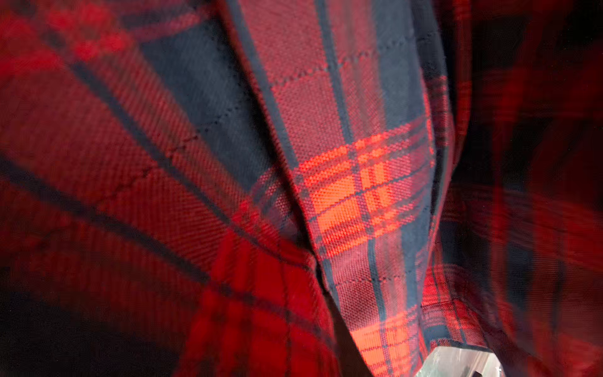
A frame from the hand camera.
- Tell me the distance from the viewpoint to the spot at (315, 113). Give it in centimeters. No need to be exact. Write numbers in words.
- six centimetres
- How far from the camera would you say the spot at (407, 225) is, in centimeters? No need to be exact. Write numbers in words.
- eight centimetres
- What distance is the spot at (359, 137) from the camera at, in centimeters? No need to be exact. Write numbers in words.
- seven centimetres
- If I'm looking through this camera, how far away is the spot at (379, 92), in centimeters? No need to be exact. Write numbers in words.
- six centimetres
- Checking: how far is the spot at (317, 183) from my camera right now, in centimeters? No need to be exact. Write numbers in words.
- seven centimetres
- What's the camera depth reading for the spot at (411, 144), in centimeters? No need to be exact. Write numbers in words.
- seven centimetres
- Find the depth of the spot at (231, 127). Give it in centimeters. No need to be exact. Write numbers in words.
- six centimetres
